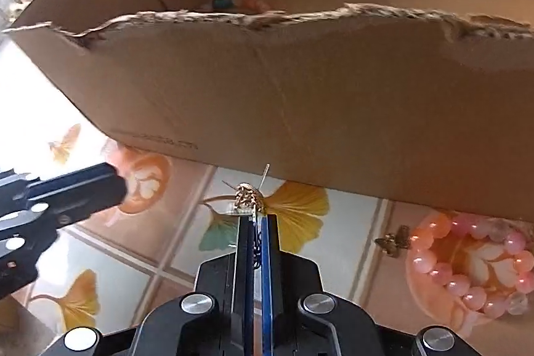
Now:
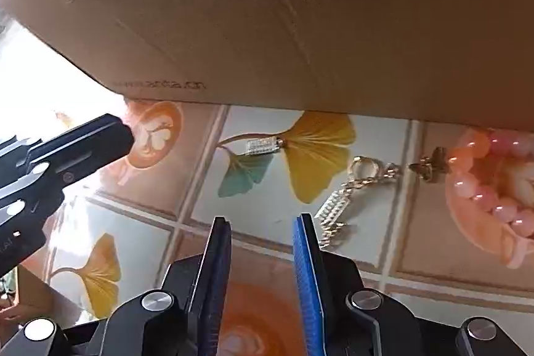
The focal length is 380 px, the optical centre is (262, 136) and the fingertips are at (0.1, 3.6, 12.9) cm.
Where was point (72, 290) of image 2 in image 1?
[49, 316]
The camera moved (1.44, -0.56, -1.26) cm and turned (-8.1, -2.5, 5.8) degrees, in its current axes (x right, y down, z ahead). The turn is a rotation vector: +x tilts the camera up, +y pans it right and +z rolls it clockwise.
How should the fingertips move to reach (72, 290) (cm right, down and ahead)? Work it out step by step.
Same point in image 1: (49, 316)
Lens distortion: too large to triangulate
Estimated depth ≈ 21.4 cm
Right of the camera ≈ -12.6 cm
Down from the camera ≈ 10.2 cm
Offset = (right, down, depth) - fingertips = (-12.6, 10.2, 21.4) - (0.1, 3.6, 12.9) = (-12.7, 6.6, 8.5) cm
Between the fingers? no
